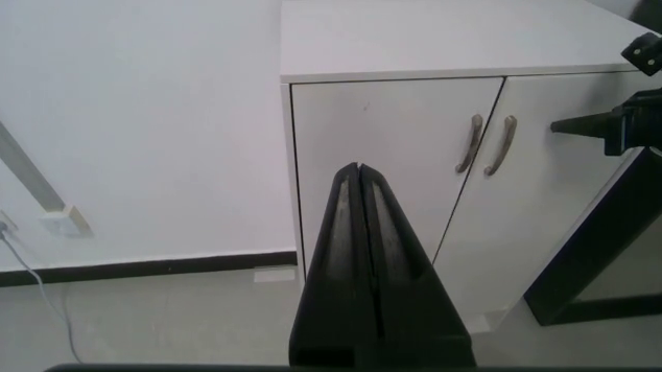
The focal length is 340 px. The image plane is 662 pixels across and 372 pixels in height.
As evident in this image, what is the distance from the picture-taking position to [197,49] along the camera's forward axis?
22.53 inches

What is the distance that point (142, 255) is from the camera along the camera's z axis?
926 mm

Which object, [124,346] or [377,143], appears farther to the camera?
[124,346]

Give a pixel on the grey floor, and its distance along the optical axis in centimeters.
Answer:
(156,322), 89.6 centimeters

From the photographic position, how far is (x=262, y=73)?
0.611m

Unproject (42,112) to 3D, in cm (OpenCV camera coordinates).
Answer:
(-51.9, -13.2, 61.7)

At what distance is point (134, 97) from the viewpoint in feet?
2.024

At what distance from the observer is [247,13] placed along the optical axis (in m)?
0.543

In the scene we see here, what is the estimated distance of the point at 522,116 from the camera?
0.407 m

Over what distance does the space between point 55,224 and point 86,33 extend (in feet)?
1.566

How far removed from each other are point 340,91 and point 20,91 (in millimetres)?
596

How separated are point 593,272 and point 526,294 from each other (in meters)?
0.249

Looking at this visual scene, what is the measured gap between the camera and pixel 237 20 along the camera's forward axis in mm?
549

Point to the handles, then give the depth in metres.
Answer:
(506,144), 0.422 metres

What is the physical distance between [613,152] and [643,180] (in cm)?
39.1

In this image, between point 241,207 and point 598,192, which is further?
point 241,207

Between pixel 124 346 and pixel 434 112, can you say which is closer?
pixel 434 112

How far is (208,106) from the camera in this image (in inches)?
25.31

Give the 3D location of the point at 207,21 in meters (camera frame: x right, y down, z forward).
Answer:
(-0.196, -0.260, 0.545)
